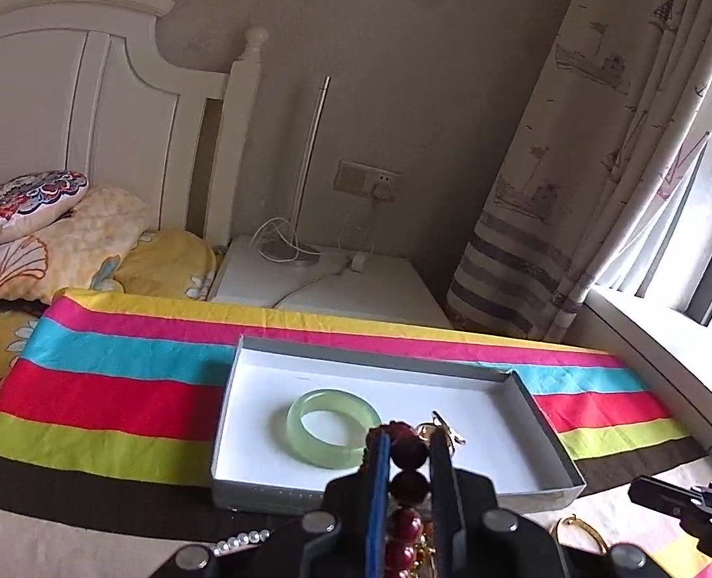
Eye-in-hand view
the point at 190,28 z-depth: 86.7 cm
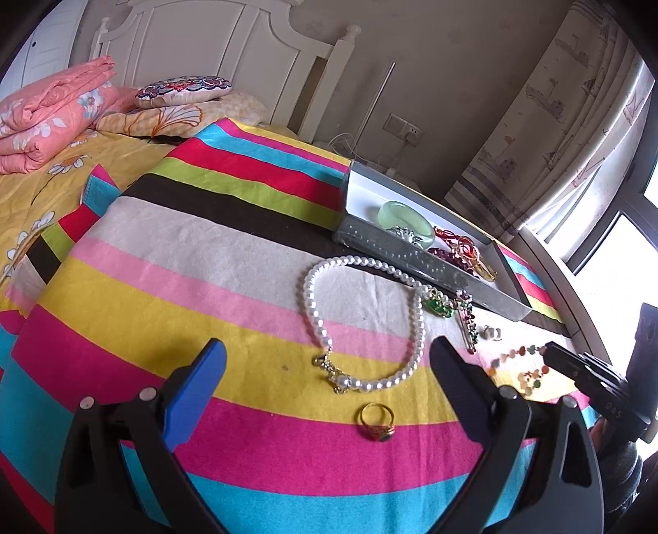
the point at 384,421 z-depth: 12.9 cm
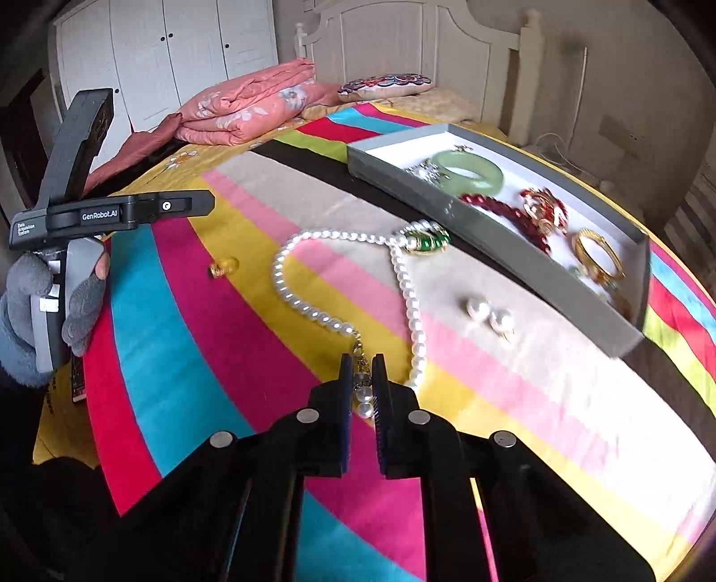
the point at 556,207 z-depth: 17.1 cm
